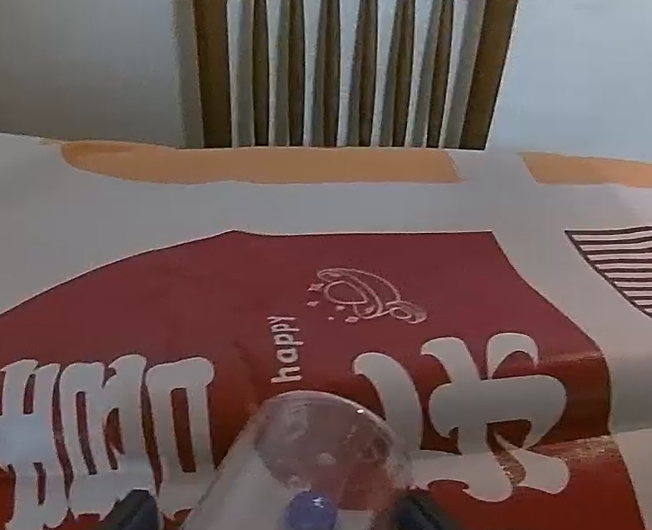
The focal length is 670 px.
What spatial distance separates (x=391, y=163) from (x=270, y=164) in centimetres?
5.7

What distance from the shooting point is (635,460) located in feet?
0.595

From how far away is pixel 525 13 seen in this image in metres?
0.932

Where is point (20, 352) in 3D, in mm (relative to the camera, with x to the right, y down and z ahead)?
(-89, 24, 182)

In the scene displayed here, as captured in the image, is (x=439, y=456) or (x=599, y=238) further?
(x=599, y=238)

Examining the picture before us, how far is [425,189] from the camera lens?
29.9 cm

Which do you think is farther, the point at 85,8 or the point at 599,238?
the point at 85,8

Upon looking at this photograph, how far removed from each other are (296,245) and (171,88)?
0.728 meters

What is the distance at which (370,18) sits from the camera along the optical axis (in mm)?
896

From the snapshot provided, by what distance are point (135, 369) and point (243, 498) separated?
0.068m

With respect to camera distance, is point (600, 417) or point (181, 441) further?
point (600, 417)

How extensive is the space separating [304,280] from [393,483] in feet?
0.356

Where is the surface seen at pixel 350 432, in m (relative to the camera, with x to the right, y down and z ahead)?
(0.005, 0.035, 0.139)

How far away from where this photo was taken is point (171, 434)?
16.6 centimetres

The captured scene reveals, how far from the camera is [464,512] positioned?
163 millimetres

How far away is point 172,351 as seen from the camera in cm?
18.9

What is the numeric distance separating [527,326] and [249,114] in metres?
0.751

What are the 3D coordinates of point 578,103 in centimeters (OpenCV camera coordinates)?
(41.6, -27.2, 103.9)

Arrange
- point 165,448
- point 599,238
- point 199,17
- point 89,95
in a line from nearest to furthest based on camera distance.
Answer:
1. point 165,448
2. point 599,238
3. point 199,17
4. point 89,95

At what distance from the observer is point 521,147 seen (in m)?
1.069

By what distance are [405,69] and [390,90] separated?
0.129 ft

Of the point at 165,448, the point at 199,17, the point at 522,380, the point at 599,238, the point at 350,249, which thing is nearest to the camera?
the point at 165,448

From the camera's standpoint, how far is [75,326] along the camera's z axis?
201 mm
